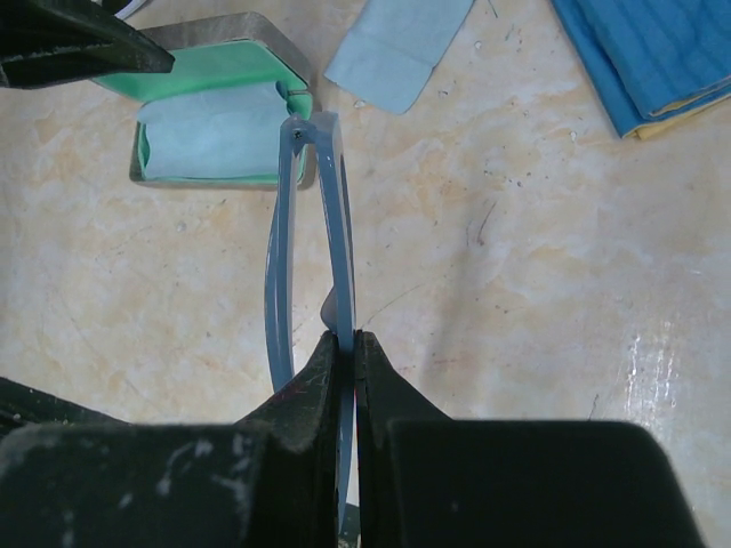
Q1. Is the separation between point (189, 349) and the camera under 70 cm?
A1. yes

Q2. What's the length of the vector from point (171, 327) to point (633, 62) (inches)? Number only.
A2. 13.7

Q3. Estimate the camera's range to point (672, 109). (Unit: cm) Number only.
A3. 22.2

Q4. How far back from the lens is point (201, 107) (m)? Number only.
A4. 0.328

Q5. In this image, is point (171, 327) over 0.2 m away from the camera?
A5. yes

